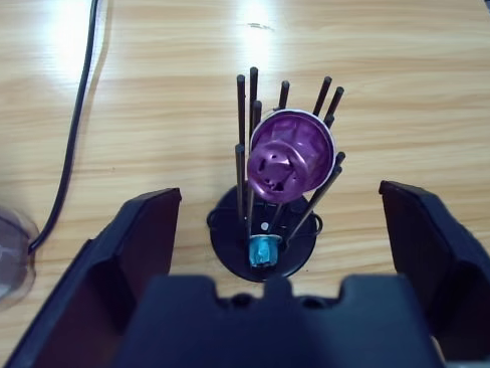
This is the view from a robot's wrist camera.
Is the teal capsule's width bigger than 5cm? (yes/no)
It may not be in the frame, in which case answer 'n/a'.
No.
